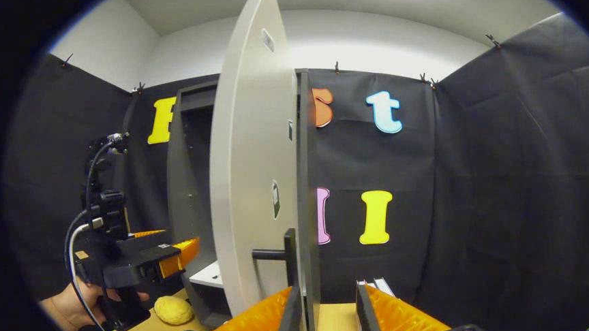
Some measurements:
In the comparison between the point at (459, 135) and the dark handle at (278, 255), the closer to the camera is the dark handle at (278, 255).
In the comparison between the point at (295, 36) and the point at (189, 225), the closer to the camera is the point at (189, 225).
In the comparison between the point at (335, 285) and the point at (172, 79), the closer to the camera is the point at (335, 285).
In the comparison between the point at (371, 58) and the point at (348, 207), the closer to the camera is the point at (348, 207).
